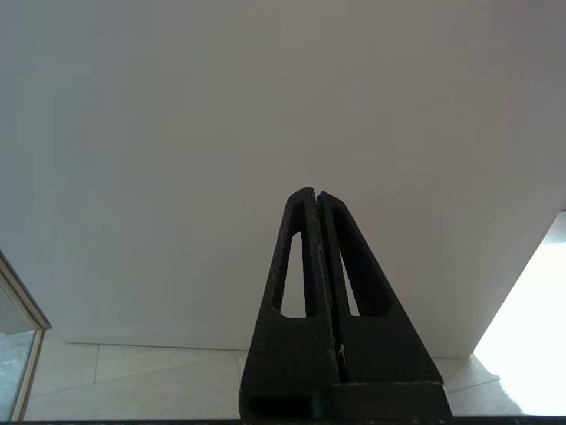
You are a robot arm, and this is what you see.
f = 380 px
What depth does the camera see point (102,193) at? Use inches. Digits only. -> 22.5
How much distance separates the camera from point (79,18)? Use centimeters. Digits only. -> 41.5
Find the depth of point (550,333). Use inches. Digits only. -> 36.1
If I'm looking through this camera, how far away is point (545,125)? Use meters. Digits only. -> 0.482
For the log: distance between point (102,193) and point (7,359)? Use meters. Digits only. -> 0.541
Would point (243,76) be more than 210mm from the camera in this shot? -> Yep.
